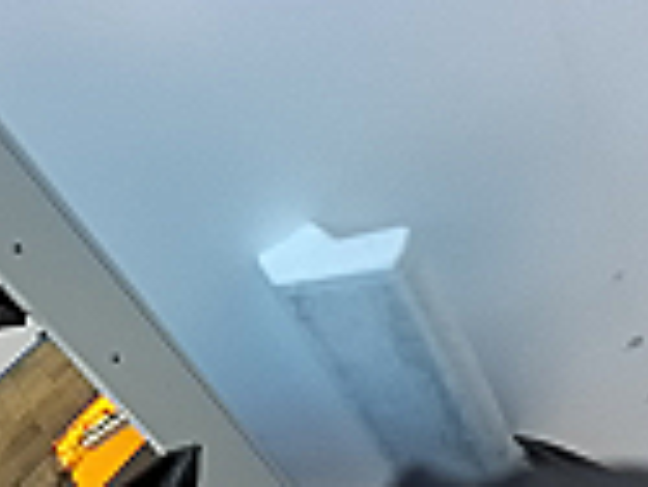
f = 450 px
Tell me how far into the scene the point at (7, 453) sits, measured from the camera. about 6.9 feet
Distance between the point at (64, 391) and the point at (44, 380) please about 1.1 feet
What's the camera's distance to the point at (44, 380)? about 8.4 feet
Compute the norm of the vector from the point at (54, 406) to the point at (7, 453). about 0.9 feet
